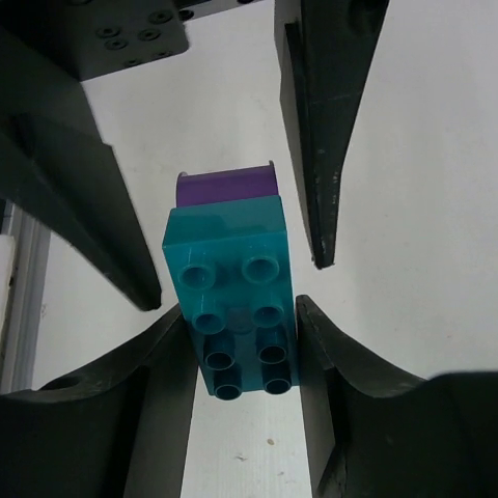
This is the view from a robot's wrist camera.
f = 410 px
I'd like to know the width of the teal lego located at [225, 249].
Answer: 3.1 cm
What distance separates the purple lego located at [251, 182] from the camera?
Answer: 12.8 cm
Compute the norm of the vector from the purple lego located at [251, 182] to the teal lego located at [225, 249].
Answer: 3.1 cm
